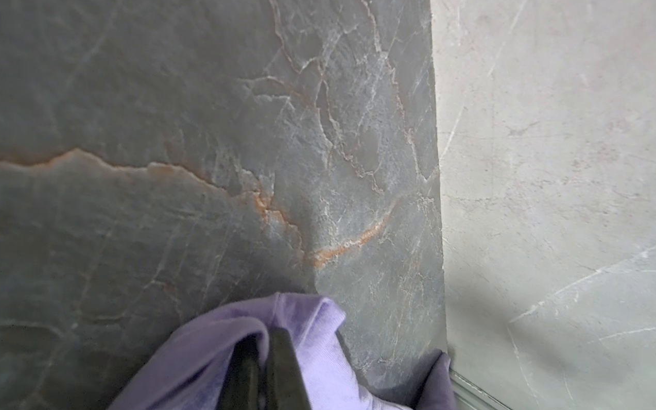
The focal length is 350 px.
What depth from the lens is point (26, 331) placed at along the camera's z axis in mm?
59

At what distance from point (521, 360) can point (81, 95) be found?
0.621 metres

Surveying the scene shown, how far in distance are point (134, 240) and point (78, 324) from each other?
0.062 feet

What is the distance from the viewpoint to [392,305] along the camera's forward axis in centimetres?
25.6

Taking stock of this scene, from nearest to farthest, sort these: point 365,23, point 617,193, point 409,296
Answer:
point 365,23
point 617,193
point 409,296

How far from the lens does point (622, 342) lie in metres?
0.373

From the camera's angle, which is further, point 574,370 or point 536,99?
point 574,370

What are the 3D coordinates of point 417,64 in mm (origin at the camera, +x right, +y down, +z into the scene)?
(40, -62, 165)

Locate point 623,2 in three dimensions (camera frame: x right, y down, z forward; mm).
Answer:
(116, -77, 154)

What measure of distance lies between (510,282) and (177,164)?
1.277ft

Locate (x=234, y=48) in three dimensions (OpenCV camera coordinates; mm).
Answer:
(-22, -35, 76)

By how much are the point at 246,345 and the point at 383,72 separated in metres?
0.107

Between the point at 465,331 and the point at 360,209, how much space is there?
49.7cm

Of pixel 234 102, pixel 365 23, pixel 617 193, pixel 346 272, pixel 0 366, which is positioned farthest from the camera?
pixel 617 193

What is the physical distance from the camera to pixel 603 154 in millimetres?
219

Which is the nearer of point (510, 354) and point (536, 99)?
point (536, 99)

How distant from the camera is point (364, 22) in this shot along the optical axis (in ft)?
0.386

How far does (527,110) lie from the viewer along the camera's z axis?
0.712ft

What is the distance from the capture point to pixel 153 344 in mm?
87

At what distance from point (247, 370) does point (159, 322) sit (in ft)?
0.088

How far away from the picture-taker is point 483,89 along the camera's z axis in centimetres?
21.9

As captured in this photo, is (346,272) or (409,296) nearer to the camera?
(346,272)

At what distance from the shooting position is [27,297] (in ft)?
0.188
